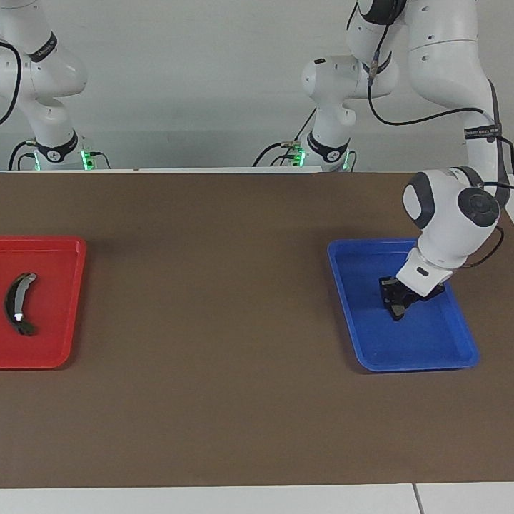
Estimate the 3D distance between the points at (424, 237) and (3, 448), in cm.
87.3
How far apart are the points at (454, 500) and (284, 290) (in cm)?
49.9
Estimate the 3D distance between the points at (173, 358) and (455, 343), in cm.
61.1
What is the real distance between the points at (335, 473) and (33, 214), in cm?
91.6
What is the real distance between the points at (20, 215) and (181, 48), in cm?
89.3
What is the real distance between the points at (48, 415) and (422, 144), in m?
1.95
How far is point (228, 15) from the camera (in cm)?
150.3
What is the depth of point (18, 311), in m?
0.95
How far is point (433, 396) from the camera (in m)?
0.89
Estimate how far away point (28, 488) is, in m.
0.78
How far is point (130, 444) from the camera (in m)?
0.82
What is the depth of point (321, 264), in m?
1.07
